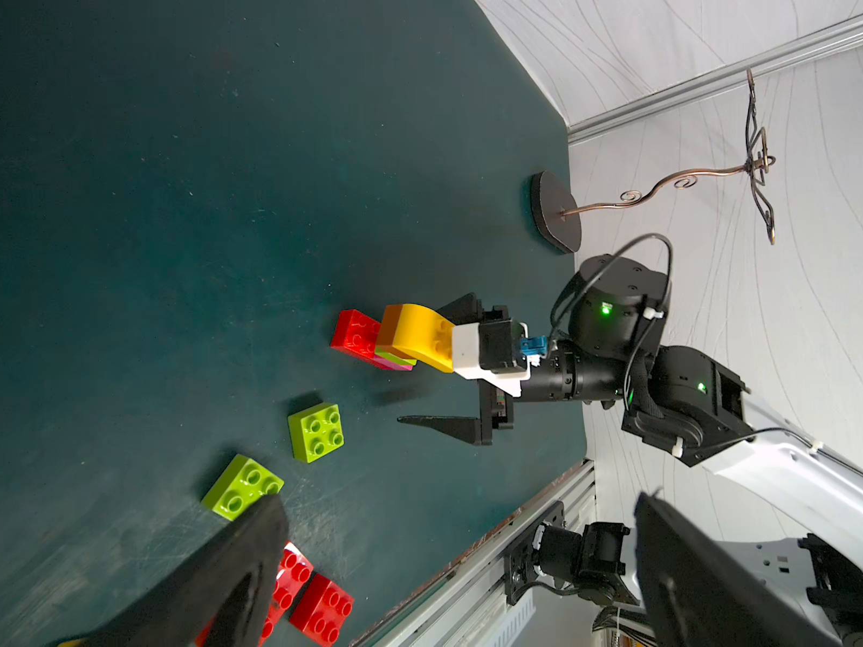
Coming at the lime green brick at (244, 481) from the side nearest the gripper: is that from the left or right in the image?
Right.
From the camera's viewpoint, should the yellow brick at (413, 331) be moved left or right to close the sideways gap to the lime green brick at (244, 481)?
Left.
